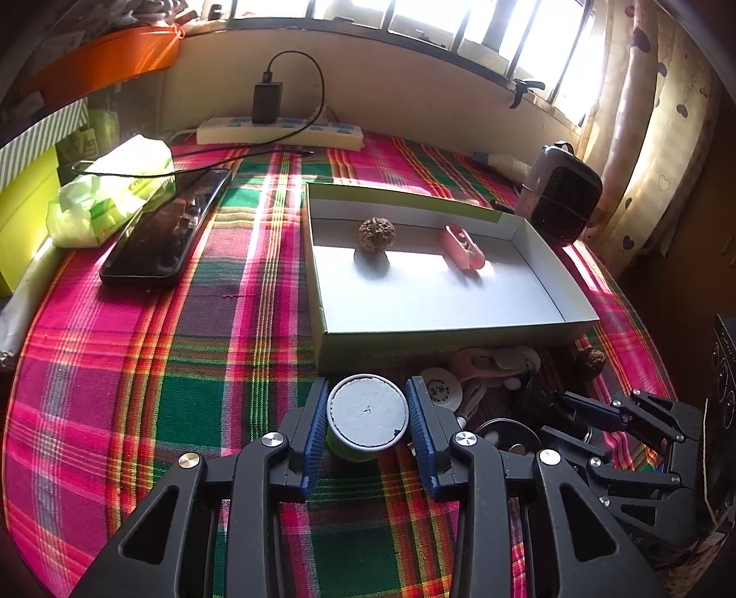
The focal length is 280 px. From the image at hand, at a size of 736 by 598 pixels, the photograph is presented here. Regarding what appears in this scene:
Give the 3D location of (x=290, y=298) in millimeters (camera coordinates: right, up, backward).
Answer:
(-48, 9, -174)

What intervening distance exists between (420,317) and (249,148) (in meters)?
0.333

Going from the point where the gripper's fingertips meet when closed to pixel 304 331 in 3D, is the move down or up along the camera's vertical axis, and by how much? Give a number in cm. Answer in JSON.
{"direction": "up", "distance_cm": 2.4}

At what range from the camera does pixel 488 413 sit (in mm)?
154

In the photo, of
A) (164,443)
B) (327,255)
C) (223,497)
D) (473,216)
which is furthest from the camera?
(473,216)

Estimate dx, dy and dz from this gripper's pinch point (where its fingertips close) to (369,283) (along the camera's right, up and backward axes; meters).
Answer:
(0.001, 0.055, -0.066)

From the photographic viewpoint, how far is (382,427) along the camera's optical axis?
0.103 metres

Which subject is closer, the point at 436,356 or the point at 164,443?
the point at 164,443

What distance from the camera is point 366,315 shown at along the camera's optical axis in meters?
0.177

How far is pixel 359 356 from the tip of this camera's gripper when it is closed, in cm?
1.6

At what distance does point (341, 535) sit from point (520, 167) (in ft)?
2.002

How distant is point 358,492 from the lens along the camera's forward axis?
4.45 inches

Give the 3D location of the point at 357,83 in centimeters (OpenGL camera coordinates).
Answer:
(-1.8, 41.3, -38.7)

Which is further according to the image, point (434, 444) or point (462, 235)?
point (462, 235)

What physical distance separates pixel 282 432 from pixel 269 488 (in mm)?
24

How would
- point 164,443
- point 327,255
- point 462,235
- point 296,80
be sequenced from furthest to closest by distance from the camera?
point 296,80
point 462,235
point 327,255
point 164,443

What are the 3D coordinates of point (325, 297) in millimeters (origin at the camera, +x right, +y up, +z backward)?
(-26, 9, -179)

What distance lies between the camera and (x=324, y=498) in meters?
0.107

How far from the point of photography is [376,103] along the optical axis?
425mm

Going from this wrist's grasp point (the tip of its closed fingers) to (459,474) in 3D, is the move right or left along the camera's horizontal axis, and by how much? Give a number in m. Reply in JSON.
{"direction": "right", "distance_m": 0.026}

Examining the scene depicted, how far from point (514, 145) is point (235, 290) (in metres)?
0.651

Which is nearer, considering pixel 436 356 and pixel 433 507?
pixel 433 507

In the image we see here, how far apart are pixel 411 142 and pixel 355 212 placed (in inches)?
14.26

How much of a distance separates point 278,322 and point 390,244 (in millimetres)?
101

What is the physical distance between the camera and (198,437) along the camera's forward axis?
10.9cm

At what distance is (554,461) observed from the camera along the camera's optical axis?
0.061 m

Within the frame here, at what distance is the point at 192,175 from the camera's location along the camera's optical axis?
231 mm
